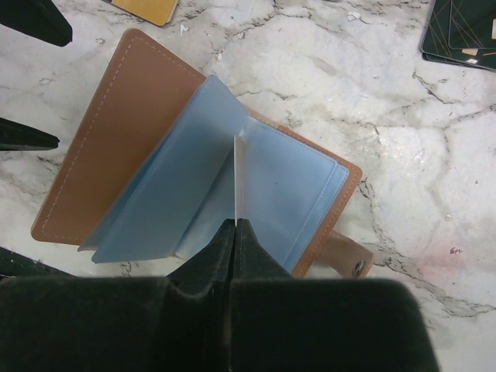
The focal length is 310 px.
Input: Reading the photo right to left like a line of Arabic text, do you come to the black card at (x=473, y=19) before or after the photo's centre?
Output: Before
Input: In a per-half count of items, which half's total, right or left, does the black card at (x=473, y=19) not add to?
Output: Left
